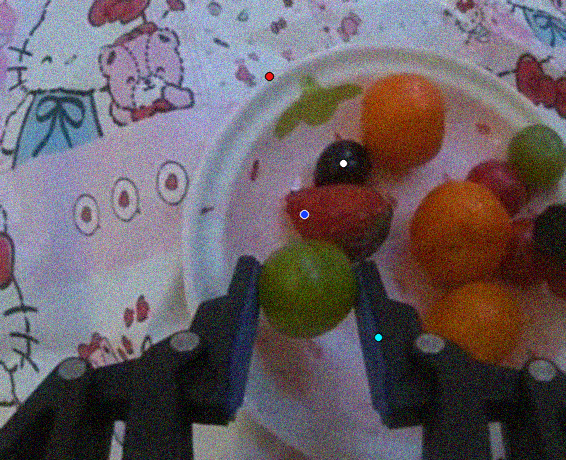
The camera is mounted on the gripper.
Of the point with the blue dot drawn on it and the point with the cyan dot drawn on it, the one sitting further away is the point with the blue dot drawn on it.
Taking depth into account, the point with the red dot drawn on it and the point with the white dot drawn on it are 52 millimeters apart.
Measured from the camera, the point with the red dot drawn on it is 162 millimeters away.
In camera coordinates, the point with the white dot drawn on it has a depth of 159 millimeters.
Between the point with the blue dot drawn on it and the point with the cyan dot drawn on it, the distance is 74 millimeters.
